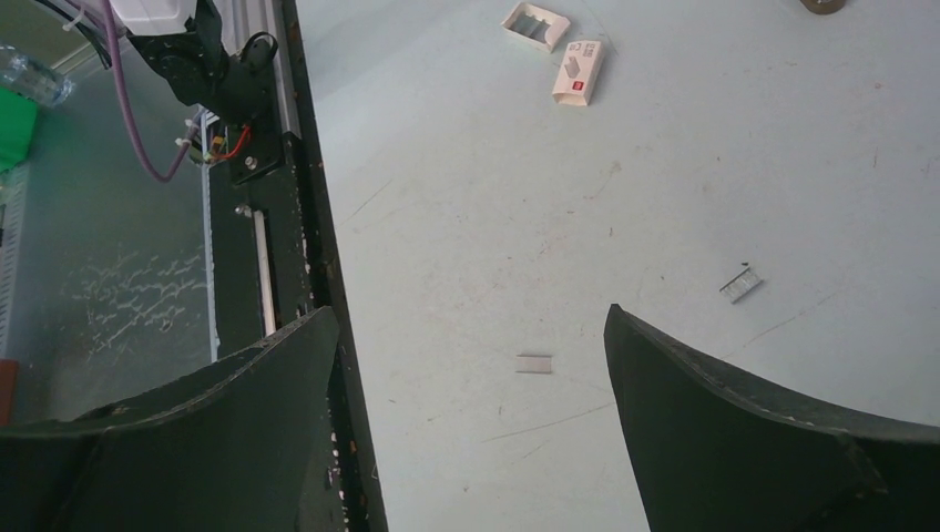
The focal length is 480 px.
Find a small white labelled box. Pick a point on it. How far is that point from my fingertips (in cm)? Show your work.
Where the fingertips would meet: at (468, 320), depth ≈ 14.9 cm
Small white labelled box: at (582, 58), depth ≈ 41.3 cm
Ahead = object depth - fingertip depth = 41.3 - 14.9 = 26.4 cm
Right of the fingertips ≈ 9.6 cm
Down from the fingertips ≈ -19.8 cm
Straight-line distance = √(ahead² + right² + down²) = √(26.4² + 9.6² + (-19.8)²) = 34.4 cm
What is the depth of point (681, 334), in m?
0.339
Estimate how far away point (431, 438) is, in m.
0.380
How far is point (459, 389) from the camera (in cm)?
38.4
